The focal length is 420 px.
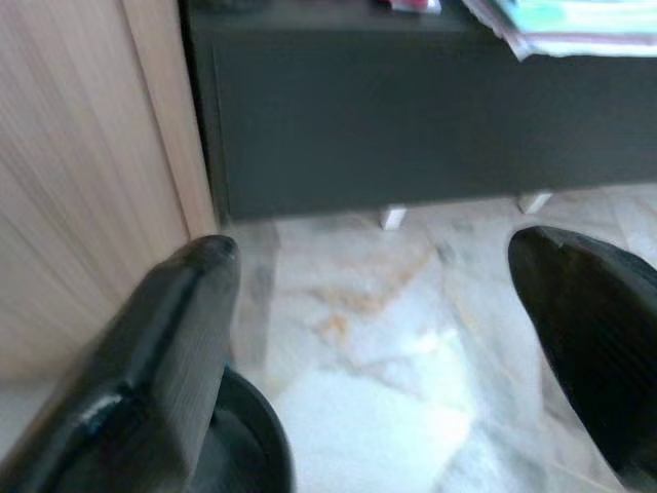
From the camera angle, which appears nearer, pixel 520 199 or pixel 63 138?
pixel 63 138

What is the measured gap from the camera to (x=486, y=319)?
3.029 ft

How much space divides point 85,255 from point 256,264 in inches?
21.65

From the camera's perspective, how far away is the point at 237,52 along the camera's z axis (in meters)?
0.413

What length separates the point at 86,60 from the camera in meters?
0.218

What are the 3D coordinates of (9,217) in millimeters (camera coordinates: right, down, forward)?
(-239, -18, 307)

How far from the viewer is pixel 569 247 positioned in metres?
0.079

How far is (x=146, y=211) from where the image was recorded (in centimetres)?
33.7

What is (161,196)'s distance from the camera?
326 millimetres

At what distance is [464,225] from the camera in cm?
105.5

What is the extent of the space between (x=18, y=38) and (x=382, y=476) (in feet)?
2.567

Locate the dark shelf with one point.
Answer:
(359,122)

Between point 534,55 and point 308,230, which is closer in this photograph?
point 534,55

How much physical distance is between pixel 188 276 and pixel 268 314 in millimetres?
813

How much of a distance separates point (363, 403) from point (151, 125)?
682 mm

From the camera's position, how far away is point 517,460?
778mm

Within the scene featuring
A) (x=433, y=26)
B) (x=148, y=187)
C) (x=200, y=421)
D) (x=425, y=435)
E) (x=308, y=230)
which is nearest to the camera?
(x=200, y=421)

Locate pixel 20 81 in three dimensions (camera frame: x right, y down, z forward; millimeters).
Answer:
(-166, -85, 221)
